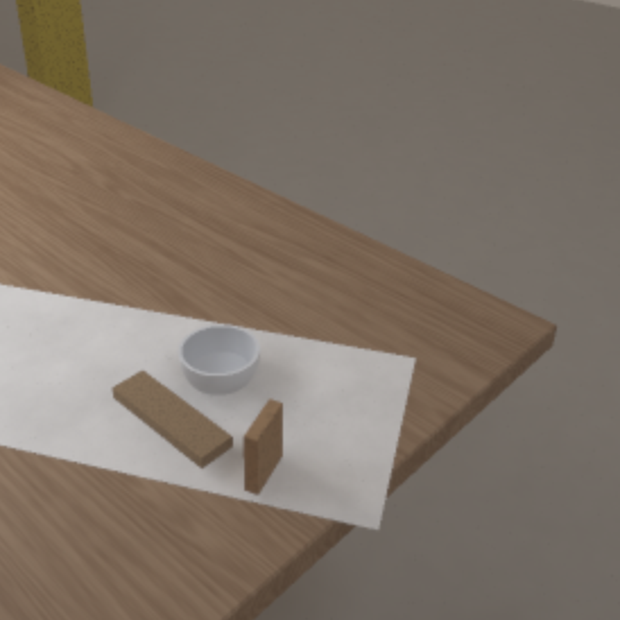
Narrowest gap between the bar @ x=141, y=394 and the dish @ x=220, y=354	0.019 m
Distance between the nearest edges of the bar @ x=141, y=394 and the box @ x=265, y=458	0.029 m
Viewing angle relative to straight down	54°
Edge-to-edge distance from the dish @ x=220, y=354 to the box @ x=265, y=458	0.071 m
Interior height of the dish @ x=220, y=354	0.025 m
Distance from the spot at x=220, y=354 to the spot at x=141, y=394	0.092 m
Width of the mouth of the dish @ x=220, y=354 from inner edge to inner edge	0.066 m
